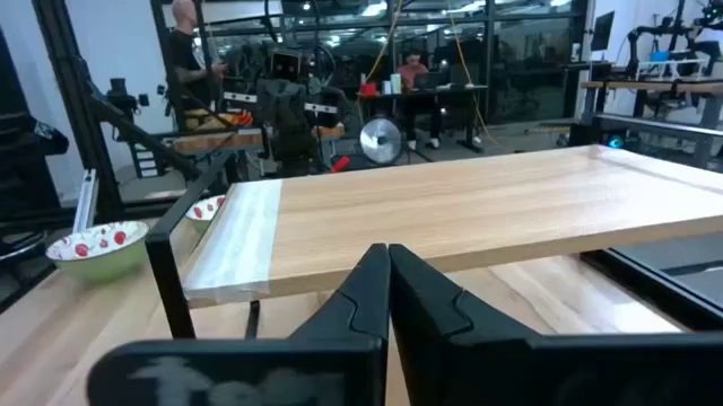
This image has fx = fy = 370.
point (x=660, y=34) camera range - 3.0 m.
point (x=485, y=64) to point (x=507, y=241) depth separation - 3.9 m.
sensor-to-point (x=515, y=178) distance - 0.3 m.
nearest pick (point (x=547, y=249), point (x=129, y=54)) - Point (x=547, y=249).
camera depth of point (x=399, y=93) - 3.9 m.
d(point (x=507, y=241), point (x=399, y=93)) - 3.9 m.
